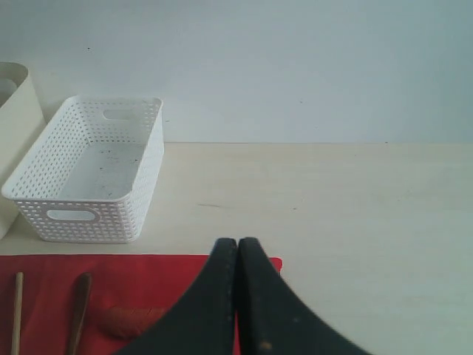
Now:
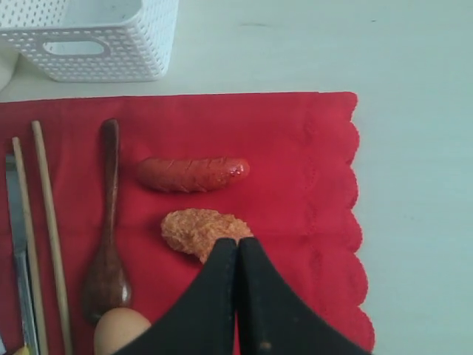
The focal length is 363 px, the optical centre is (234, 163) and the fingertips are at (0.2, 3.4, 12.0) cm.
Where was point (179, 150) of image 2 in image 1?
[141, 300]
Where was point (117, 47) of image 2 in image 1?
[105, 216]
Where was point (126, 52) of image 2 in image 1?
[111, 220]
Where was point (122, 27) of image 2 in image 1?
[114, 203]
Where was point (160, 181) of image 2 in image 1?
[121, 326]
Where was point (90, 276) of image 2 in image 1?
out of view
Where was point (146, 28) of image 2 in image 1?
[131, 204]
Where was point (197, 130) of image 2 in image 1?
[158, 283]
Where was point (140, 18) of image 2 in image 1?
[128, 197]
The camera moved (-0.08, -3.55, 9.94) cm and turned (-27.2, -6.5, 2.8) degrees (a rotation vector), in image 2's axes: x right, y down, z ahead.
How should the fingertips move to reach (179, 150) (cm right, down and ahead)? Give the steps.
Match in image 1: (141, 300)
Lens distortion: small
With the camera's turn undone = (141, 300) rotated by (27.2, 6.5, -2.8) degrees = (191, 123)
Shift in y = 123 − 150 = -27 px
Pixels from centre = 123 − 163 = -40 px
Depth = (focal length × move down − pixels from centre × move ahead) / shift = (363 × (-3.55) − (-40) × 9.94) / (-27) = (-1288.65 − (-397.6)) / (-27) = -891.05 / (-27) = 33.0 cm
Right of the camera = (x − centre x) × depth / focal length = (179 − 234) × 33.0 / 363 = -5.0 cm
Down from the camera = (y − centre y) × depth / focal length = (150 − 163) × 33.0 / 363 = -1.2 cm
From the fingertips = (right, down, depth) − fingertips = (-5.0, -1.2, 33.0) − (0.2, 3.4, 12.0) = (-5.2, -4.6, 21.0) cm
Between the fingers? no
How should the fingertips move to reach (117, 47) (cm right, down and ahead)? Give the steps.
Match in image 1: (105, 216)
Lens distortion: small
With the camera's turn undone = (105, 216) rotated by (27.2, 6.5, -2.8) degrees = (145, 45)
Shift in x = 145 − 117 = 28 px
Pixels from centre = 145 − 234 = -89 px
Depth = (focal length × move right − pixels from centre × move ahead) / shift = (363 × (-0.08) − (-89) × 9.94) / 28 = (-29.04 − (-884.66)) / 28 = 855.62 / 28 = 30.6 cm
Right of the camera ≈ -9.8 cm
Down from the camera ≈ -9.6 cm
From the fingertips = (right, down, depth) − fingertips = (-9.8, -9.6, 30.6) − (0.2, 3.4, 12.0) = (-10.0, -13.0, 18.6) cm
Between the fingers? no
